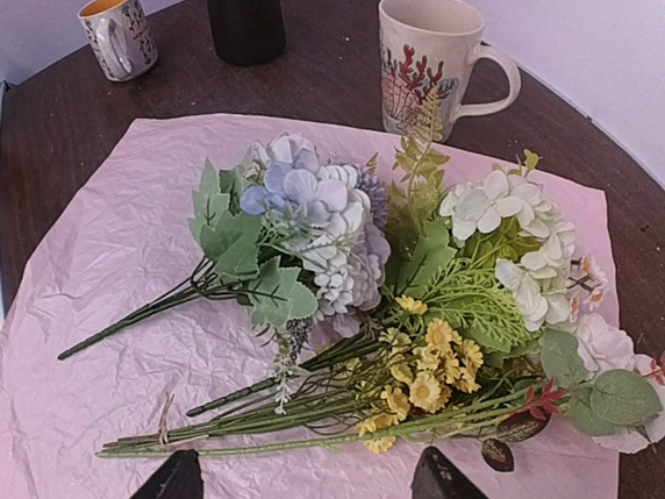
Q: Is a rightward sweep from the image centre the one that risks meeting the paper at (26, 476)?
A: no
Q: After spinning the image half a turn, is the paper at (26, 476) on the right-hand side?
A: yes
